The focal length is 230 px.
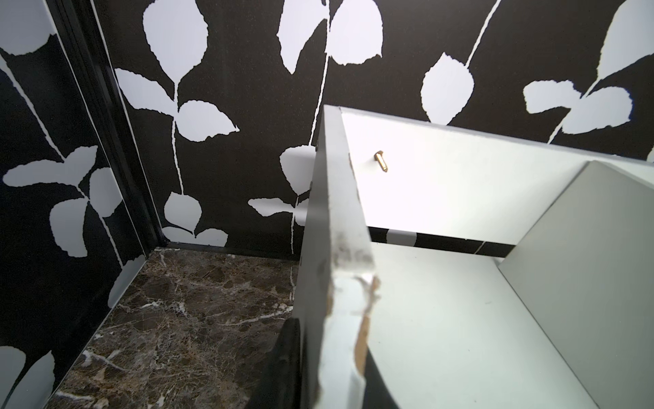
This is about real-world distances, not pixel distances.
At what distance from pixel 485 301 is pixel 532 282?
1.52 inches

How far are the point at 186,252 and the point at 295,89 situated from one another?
37.2 cm

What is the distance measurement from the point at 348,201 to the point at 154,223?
521 millimetres

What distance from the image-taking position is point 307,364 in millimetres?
63

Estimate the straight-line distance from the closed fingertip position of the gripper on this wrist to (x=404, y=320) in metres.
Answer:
0.094

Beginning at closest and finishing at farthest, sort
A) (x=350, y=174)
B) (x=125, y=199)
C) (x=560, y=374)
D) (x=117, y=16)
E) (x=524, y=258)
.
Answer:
1. (x=350, y=174)
2. (x=560, y=374)
3. (x=524, y=258)
4. (x=117, y=16)
5. (x=125, y=199)

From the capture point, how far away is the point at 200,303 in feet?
1.300

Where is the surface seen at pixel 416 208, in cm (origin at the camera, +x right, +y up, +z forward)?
(7.3, -0.7, 17.5)

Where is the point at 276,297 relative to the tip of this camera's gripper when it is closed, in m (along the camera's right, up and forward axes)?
(-0.083, -0.122, 0.331)

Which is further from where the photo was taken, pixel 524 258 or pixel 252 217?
pixel 252 217

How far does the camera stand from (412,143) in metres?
0.150

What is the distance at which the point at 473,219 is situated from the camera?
0.182 metres

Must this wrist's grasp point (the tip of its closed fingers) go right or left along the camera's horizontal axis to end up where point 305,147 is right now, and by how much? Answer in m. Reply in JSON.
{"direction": "left", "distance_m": 0.026}

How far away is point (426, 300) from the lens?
0.584 ft

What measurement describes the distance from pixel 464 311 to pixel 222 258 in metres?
0.433

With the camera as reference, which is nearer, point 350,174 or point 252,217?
point 350,174

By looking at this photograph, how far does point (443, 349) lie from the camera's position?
15.0cm

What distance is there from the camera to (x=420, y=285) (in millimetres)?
188

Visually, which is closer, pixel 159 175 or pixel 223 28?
pixel 223 28

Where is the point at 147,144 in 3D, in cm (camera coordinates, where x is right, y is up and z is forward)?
(-28.6, 8.4, 37.8)

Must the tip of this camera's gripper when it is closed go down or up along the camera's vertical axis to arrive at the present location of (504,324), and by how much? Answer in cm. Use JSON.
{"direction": "down", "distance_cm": 3.8}

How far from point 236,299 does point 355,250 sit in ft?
1.388

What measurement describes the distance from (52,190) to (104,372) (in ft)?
0.768

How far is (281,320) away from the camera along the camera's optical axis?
0.397 m

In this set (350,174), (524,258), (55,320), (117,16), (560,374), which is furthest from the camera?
(55,320)

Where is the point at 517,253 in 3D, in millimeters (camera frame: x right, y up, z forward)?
(170, -44, 198)

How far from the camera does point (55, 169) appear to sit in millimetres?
291
